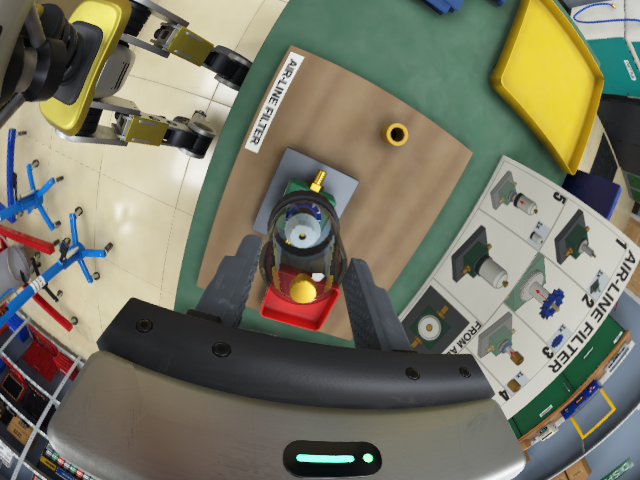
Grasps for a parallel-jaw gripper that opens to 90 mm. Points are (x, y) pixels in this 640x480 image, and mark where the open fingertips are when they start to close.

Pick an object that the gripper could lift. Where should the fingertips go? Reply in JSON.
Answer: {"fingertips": [[390, 151], [392, 116]]}

